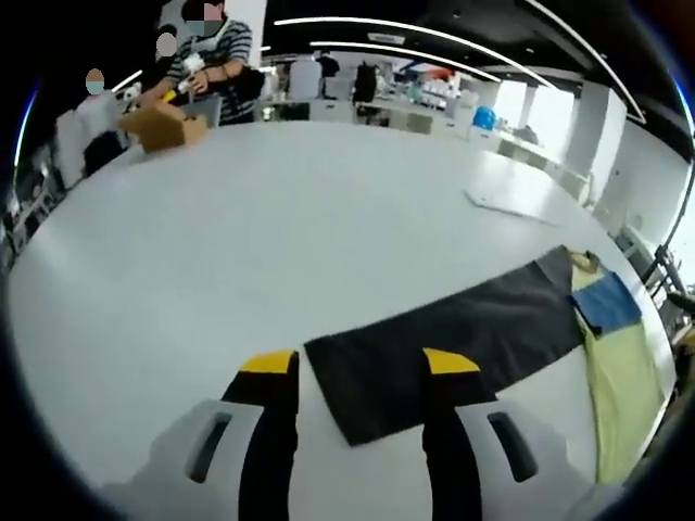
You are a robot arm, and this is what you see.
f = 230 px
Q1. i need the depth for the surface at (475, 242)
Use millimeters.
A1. 294 mm

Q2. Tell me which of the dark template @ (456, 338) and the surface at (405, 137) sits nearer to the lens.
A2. the dark template @ (456, 338)

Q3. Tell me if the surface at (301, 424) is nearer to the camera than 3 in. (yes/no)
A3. no

